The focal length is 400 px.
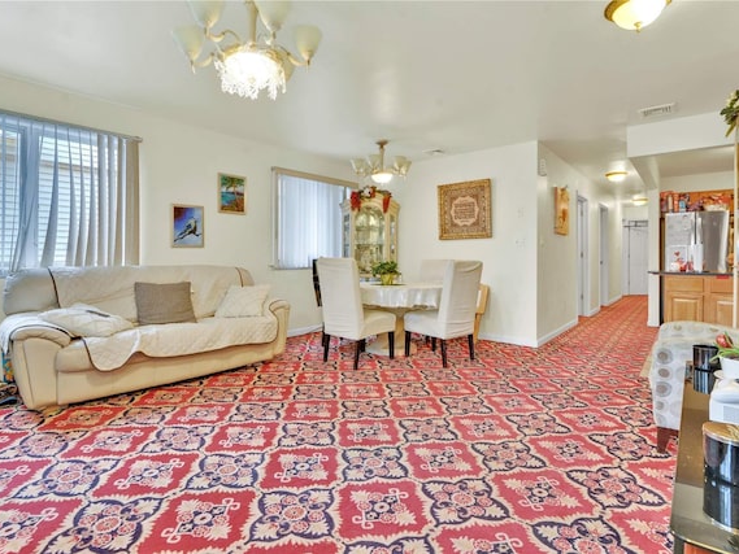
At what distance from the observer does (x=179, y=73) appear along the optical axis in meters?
2.92

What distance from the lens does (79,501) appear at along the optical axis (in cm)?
165

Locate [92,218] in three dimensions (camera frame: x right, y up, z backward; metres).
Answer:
(-2.35, 0.50, -3.48)

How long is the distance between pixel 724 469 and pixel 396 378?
2557 mm

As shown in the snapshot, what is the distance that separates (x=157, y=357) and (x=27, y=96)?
225 cm

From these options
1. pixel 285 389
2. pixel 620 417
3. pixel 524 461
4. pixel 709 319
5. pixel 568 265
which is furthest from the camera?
pixel 568 265

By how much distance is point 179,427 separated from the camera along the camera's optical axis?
7.73 feet

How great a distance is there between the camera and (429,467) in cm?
185

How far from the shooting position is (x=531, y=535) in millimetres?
1389

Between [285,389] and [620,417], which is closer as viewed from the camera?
[620,417]

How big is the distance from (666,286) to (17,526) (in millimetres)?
6101

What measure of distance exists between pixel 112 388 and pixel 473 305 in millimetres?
2910

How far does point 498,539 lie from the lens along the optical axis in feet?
4.50

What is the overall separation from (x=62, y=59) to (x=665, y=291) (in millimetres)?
6377

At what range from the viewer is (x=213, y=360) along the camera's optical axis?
10.8 feet

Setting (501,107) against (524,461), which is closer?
(524,461)

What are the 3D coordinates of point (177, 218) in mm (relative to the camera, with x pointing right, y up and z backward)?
(-1905, 581, -4037)

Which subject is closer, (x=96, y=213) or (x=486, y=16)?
(x=486, y=16)

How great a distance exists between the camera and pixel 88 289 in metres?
3.22

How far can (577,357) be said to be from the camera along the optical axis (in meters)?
3.95

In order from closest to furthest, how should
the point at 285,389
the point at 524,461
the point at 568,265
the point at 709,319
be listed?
the point at 524,461 < the point at 285,389 < the point at 709,319 < the point at 568,265

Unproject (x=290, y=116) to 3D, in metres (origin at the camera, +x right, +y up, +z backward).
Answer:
(-0.74, 1.51, -3.76)

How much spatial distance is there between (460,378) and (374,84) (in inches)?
94.6
